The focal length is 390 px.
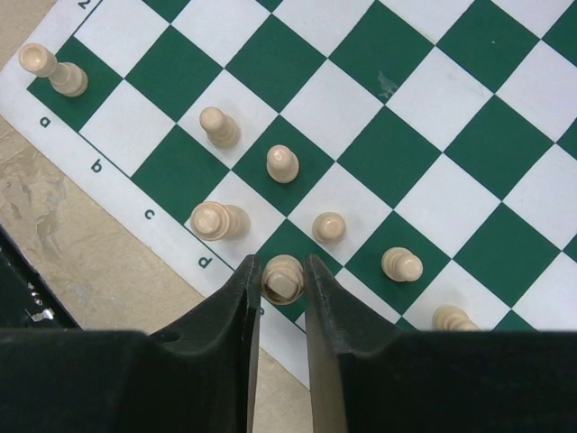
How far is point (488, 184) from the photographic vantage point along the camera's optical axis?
190 millimetres

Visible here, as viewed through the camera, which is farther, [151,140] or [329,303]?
[151,140]

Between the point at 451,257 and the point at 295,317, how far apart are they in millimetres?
81

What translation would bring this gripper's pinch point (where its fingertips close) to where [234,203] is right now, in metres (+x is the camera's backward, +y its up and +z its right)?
(-0.047, 0.024, -0.025)

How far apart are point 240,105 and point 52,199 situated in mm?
110

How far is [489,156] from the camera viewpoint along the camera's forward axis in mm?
190

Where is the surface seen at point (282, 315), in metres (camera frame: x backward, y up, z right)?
(-0.193, -0.049, -0.003)

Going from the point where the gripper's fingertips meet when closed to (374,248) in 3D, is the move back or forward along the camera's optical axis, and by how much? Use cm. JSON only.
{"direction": "forward", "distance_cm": 4.2}

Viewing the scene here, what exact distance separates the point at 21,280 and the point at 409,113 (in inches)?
8.45

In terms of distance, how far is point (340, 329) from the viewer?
79 millimetres

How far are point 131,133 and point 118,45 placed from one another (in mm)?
47

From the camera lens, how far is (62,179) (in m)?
0.203

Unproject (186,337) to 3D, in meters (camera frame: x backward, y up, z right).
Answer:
(-0.072, -0.023, -0.019)

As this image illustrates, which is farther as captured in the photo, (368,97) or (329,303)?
(368,97)

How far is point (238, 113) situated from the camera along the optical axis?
0.198m

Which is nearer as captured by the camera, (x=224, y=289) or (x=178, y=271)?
(x=224, y=289)

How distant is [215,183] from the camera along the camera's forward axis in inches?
7.78

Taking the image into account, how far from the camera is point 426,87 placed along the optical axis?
0.633 feet

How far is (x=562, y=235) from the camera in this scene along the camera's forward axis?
18.7cm

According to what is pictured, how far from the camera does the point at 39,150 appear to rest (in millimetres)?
203

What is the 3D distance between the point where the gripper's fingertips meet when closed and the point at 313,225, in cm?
4.2

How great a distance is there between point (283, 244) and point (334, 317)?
110 millimetres

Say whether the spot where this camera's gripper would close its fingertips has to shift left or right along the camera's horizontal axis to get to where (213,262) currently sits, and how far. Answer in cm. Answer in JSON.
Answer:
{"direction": "left", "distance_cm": 3.5}

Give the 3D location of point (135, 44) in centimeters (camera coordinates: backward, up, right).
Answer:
(-20.2, 8.9, -7.9)

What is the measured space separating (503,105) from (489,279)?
84 mm
